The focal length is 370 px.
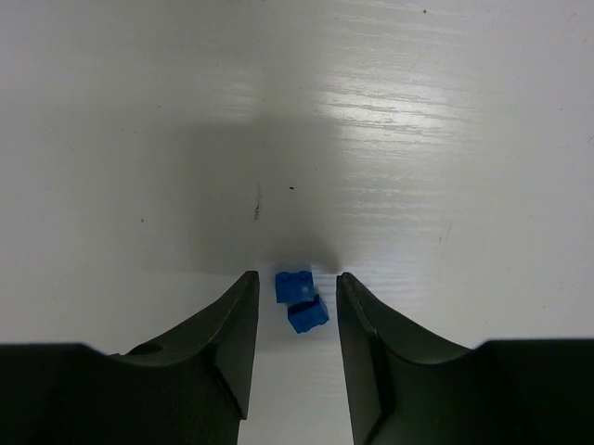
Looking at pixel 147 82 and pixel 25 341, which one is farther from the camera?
pixel 25 341

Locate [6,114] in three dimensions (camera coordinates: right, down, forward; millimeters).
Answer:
(-104, -39, 126)

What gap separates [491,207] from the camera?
0.491 ft

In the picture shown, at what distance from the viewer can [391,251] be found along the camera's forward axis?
155 mm

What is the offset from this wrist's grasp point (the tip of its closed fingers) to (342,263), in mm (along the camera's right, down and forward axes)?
(19, -6, 7)

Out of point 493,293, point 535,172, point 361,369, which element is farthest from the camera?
point 493,293

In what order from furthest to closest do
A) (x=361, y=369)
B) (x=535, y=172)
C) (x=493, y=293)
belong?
(x=493, y=293)
(x=535, y=172)
(x=361, y=369)

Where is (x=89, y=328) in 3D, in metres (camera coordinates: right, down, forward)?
(-0.095, 0.045, 0.160)

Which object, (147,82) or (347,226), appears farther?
(347,226)

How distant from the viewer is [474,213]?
15.0cm

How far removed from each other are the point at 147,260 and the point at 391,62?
121mm

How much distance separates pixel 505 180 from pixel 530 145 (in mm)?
16

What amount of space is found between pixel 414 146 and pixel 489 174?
1.33 inches

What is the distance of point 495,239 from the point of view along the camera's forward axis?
0.155 m

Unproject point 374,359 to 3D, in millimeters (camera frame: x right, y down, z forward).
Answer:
(14, 27, 75)

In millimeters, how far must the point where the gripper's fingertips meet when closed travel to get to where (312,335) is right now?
35

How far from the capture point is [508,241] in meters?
0.156

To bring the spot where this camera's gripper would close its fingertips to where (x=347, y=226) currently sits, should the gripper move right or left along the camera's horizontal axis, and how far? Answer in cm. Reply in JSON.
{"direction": "right", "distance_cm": 2.1}

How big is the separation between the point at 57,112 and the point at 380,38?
0.379 ft

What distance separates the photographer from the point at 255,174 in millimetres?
139

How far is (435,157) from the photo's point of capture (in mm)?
141

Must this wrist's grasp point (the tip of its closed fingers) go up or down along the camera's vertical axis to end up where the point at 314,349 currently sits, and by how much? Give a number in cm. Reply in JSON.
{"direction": "down", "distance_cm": 3.6}

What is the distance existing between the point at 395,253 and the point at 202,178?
3.33 inches

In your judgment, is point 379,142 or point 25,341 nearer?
point 379,142

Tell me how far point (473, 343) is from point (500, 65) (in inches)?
4.88

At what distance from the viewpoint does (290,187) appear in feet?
0.466

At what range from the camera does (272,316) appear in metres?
0.163
